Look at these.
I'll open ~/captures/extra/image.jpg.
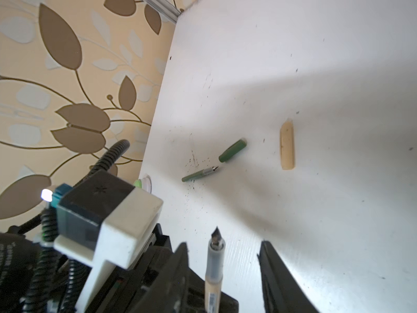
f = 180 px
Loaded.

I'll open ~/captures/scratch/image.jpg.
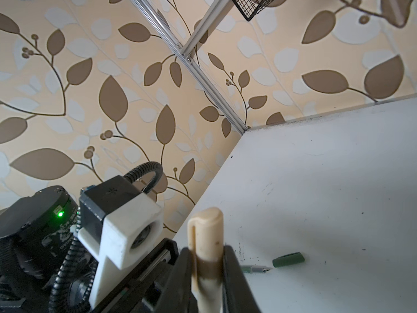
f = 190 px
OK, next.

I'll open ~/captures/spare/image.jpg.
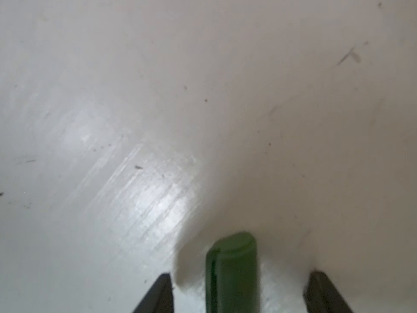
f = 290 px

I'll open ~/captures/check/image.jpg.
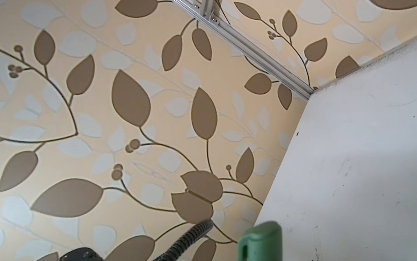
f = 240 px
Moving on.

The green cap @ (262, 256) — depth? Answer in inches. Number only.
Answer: 2.9
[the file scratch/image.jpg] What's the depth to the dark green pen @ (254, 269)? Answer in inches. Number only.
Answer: 15.0
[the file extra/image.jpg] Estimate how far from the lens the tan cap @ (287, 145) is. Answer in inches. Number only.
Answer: 8.4
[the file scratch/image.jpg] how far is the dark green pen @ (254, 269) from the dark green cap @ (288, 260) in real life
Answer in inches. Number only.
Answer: 2.9
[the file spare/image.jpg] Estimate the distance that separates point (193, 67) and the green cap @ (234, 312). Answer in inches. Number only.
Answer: 2.9
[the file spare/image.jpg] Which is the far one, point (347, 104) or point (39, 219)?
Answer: point (39, 219)
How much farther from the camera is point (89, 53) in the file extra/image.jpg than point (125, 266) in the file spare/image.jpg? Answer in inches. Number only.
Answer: 18.5
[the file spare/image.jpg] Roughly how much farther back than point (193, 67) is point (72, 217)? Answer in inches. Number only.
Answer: 0.9
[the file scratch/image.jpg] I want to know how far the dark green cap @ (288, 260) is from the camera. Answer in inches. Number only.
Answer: 13.5
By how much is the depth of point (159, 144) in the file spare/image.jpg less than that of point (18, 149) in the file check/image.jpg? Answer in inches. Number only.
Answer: 23.9
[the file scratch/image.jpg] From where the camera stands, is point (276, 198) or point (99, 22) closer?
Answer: point (276, 198)
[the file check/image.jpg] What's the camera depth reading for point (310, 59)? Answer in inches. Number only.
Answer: 26.5
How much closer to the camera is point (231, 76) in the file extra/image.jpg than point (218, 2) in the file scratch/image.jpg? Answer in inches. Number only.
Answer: 6.1
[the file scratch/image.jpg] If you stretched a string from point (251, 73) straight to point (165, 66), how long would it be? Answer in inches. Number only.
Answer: 14.3
